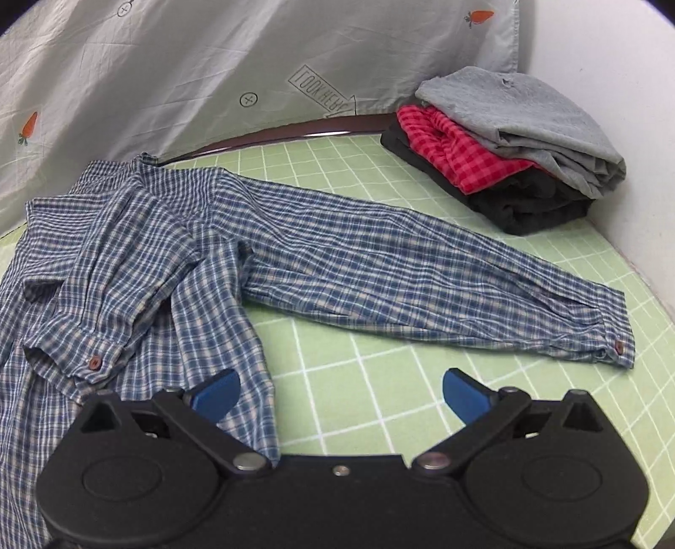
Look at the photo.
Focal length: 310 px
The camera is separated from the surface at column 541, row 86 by 0.300 m.
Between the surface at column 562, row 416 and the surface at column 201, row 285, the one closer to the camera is the surface at column 562, row 416.
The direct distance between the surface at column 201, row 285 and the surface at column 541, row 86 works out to 0.478 m.
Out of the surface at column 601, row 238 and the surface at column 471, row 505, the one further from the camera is the surface at column 601, row 238.
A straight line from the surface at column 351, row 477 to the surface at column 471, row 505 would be 0.023 m long.
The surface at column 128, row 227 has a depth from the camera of 0.236 m.
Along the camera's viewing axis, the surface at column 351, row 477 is 0.052 m out.
